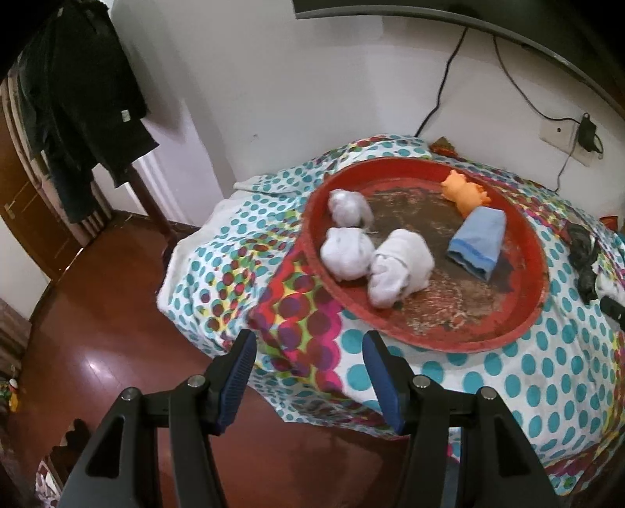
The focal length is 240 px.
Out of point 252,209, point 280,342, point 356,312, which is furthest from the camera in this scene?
point 252,209

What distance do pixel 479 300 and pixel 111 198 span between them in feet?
8.427

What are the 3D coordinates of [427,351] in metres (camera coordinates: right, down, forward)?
(0.112, 0.077, 0.196)

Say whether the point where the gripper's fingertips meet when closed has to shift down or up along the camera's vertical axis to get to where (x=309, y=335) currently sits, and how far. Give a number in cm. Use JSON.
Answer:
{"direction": "down", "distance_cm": 2.8}

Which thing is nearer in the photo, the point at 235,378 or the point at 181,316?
the point at 235,378

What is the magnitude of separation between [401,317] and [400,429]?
0.173m

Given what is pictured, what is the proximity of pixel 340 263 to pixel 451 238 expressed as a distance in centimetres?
17.1

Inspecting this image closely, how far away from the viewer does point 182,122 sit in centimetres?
66.5

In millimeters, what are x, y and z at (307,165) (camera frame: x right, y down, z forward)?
(-4, -277, 599)

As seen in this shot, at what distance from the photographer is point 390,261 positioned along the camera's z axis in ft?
0.654

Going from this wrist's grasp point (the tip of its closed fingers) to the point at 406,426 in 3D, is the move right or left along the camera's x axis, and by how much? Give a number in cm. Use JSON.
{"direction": "right", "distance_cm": 3.1}

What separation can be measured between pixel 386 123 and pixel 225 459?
110.1 cm

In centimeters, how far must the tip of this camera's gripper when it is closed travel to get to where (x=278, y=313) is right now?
11.9

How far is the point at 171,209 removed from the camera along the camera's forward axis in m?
1.195

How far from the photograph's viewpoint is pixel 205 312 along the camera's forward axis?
0.403 m

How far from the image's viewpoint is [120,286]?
1167mm

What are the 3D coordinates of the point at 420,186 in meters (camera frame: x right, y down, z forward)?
(0.186, -0.138, 0.353)

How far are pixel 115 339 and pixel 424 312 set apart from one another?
139.5cm

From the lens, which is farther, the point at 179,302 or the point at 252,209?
the point at 252,209

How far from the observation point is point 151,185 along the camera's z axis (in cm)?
109.1

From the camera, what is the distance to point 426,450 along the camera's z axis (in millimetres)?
44

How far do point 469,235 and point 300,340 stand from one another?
9.02 inches

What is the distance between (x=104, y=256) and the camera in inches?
55.36

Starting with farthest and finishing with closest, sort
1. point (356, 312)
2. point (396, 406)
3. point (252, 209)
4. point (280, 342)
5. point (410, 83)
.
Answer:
point (252, 209) > point (410, 83) > point (280, 342) > point (356, 312) > point (396, 406)

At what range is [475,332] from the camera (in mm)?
196

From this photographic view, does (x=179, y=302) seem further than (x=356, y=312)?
Yes

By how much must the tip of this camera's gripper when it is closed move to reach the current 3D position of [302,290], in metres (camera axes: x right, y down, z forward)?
(-0.006, -0.012, 0.128)
